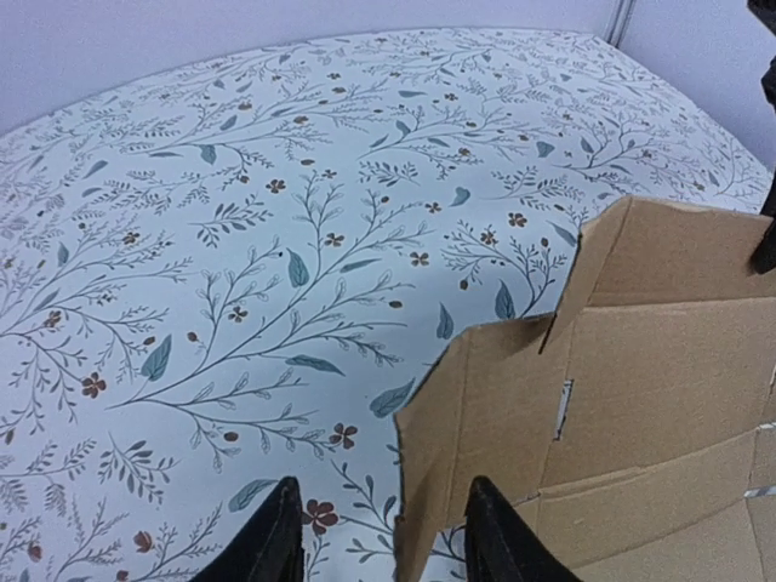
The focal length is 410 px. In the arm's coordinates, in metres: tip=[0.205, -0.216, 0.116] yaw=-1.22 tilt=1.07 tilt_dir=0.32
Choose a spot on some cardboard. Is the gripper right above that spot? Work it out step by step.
Cardboard: at (645, 472)
Spot straight below the gripper: (369, 525)
Gap right in the image: about 0.143 m
Gap up in the image: about 0.012 m
Image right, in the arm's axes = (cos(yaw), sin(yaw)) = (cos(-1.22), sin(-1.22)) = (0.344, -0.939)
Image up, in the arm's axes = (-sin(yaw), cos(yaw)) = (0.939, 0.344)
Move = gap right * image right + gap up * image up = 0.143 * (0.344, -0.939) + 0.012 * (0.939, 0.344) = (0.060, -0.130) m
Target = tip + move = (0.205, -0.216) + (0.060, -0.130) = (0.265, -0.346) m
Distance to move = sqrt(0.060^2 + (-0.130)^2) = 0.143 m
Lined up (within 0.02 m)? 0.143 >= 0.02, so no
